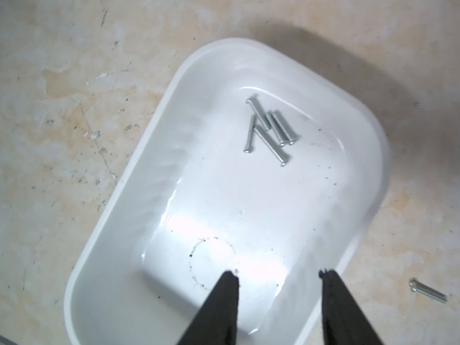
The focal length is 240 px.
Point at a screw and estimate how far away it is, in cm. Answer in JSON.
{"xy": [275, 150], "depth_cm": 22.7}
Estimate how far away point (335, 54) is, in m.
0.226
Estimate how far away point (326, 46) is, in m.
0.226
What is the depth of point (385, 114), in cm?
22.2
